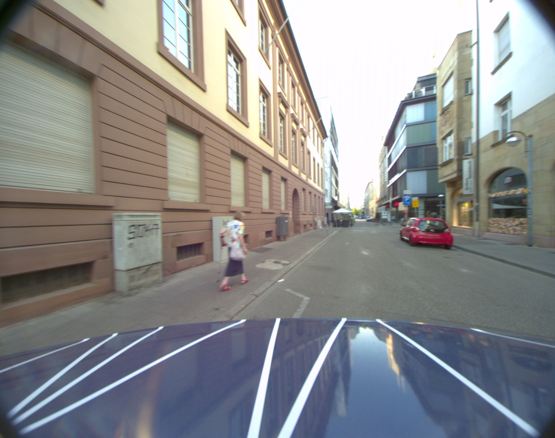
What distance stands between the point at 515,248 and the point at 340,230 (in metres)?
14.0

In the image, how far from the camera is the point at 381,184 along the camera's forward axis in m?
56.4

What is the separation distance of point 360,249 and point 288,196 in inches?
239

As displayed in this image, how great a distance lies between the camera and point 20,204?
2.68 meters

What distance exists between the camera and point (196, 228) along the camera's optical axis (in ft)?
18.9

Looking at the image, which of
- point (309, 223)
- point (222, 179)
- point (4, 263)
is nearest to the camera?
point (4, 263)

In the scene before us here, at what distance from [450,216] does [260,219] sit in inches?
609

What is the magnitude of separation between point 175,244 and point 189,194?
5.08 feet

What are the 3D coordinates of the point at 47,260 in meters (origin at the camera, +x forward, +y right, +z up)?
(2.92, -3.46, -0.59)

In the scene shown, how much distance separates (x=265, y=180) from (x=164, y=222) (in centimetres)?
670

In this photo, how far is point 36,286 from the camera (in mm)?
2949

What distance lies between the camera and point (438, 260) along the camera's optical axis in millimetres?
7326

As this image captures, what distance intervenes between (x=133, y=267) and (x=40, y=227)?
1.39 meters

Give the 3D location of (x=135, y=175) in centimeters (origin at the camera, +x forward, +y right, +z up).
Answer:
(415, -304, 98)

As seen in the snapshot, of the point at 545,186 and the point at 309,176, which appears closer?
the point at 545,186

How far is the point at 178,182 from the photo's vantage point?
5.41m

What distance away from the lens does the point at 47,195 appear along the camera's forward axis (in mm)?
3121

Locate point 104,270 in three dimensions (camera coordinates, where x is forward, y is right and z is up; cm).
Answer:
(357, -320, -90)

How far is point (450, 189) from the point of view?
49.5 ft

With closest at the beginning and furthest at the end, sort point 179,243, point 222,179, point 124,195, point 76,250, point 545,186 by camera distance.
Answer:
point 76,250
point 124,195
point 179,243
point 222,179
point 545,186

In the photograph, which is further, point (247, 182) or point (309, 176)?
point (309, 176)

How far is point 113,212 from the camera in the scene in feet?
12.4

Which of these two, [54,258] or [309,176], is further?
[309,176]
